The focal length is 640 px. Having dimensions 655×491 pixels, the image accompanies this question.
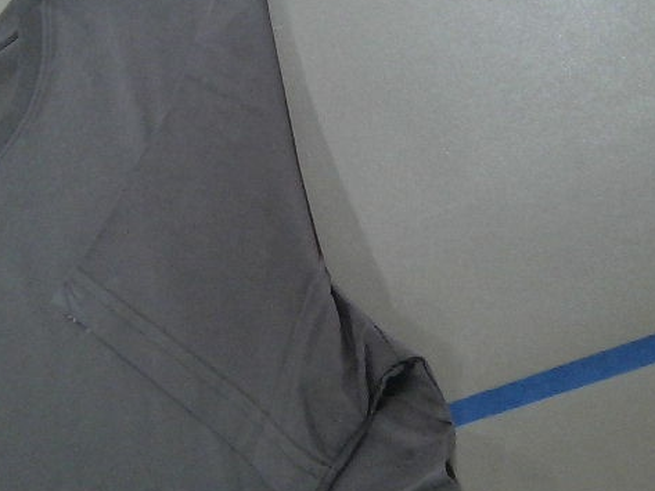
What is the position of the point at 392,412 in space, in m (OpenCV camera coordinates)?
(0.027, 0.069, 0.264)

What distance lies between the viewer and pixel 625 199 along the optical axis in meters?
0.244

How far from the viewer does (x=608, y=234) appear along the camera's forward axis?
9.63 inches

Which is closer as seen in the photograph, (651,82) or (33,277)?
(651,82)

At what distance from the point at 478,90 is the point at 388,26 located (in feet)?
0.183

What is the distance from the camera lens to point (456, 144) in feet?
0.901

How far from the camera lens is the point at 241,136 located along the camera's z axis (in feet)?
1.039

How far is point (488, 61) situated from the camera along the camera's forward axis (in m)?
0.275

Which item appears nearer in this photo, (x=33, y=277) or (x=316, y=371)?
(x=316, y=371)

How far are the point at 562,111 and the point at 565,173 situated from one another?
2.7 centimetres

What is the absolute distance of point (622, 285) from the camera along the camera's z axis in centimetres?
24.0

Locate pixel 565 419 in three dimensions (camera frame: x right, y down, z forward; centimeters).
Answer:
(9.1, 6.6, 24.0)

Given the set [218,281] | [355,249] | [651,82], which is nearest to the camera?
[651,82]

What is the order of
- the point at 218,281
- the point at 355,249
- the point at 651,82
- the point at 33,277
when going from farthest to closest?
the point at 33,277, the point at 218,281, the point at 355,249, the point at 651,82

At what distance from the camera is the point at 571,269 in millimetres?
248

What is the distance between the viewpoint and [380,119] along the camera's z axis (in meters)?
0.291

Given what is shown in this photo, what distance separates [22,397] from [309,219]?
183mm

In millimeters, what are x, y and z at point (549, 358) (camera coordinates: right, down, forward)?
(86, 44, 246)

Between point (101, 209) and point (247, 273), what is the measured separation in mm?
97

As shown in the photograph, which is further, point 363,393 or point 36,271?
point 36,271

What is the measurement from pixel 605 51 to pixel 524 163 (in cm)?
5.7

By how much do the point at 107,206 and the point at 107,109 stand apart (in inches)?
2.17

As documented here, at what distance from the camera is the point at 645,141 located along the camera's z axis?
9.63 inches
